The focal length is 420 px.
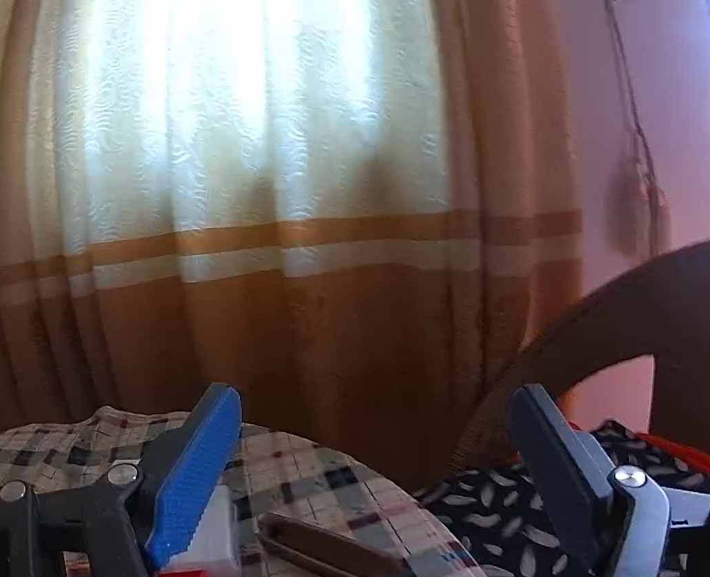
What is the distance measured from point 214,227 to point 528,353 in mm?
422

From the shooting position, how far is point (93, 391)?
62.5 centimetres

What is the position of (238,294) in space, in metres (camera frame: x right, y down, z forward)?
(-0.158, 0.008, 0.556)

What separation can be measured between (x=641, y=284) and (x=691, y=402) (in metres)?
0.166

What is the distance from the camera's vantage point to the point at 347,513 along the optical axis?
0.255 meters

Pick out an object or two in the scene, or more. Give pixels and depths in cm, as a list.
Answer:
- comb [327,554]: 20.4 cm
- patterned cushion [506,551]: 26.9 cm

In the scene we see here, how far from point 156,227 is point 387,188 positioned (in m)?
0.346

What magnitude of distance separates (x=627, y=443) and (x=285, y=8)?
67.1 cm

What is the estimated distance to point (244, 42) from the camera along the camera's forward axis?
49.9 centimetres

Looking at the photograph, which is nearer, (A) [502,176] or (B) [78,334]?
(A) [502,176]

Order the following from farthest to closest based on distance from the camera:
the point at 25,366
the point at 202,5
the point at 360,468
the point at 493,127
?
the point at 25,366 → the point at 202,5 → the point at 493,127 → the point at 360,468

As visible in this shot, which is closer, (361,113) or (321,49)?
(321,49)

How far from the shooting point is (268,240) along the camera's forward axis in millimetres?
577

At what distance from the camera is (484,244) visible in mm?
454

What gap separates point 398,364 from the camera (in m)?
0.565

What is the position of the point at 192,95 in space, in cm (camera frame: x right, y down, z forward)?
(-22.2, -25.8, 49.5)

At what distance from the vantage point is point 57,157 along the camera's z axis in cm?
52.2

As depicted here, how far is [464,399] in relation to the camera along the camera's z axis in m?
0.479
